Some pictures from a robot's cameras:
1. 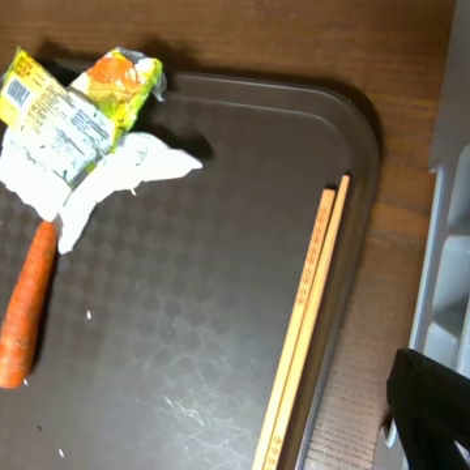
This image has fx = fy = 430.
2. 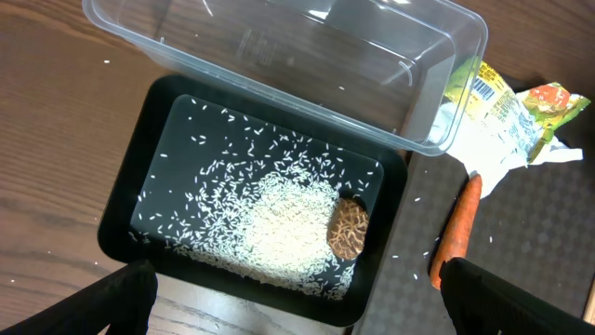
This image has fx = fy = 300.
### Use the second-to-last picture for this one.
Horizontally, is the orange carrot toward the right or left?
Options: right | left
left

